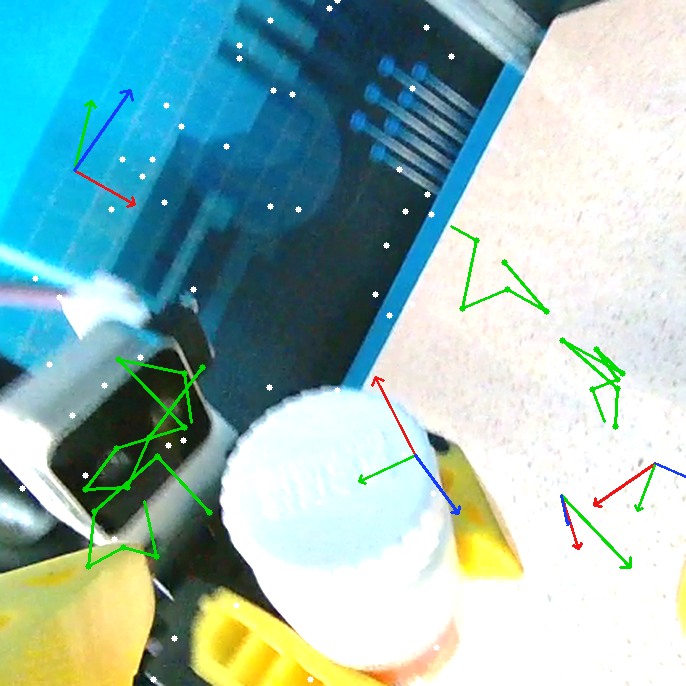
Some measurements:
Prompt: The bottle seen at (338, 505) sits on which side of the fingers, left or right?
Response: left

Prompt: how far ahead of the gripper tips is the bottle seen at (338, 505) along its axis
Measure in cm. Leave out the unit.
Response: 2.3

